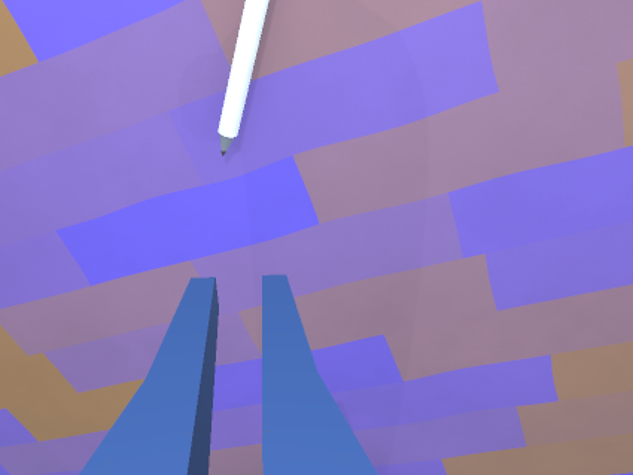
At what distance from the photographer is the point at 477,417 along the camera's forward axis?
371 mm

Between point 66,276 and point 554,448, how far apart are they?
341 mm

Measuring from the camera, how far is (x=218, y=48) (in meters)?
0.223

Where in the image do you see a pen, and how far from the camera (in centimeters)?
(247, 42), 21.2 centimeters

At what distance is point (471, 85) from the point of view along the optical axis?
0.765 feet

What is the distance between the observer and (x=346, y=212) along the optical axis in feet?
0.900

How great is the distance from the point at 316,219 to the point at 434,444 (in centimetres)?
20.6

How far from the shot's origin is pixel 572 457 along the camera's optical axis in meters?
0.393

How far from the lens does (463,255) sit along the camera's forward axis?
290mm

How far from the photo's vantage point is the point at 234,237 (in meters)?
0.286

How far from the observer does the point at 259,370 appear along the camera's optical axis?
0.350 meters

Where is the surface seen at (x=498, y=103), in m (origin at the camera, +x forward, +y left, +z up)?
(0.238, -0.080, 0.060)

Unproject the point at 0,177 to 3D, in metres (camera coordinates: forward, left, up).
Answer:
(0.265, 0.169, 0.032)
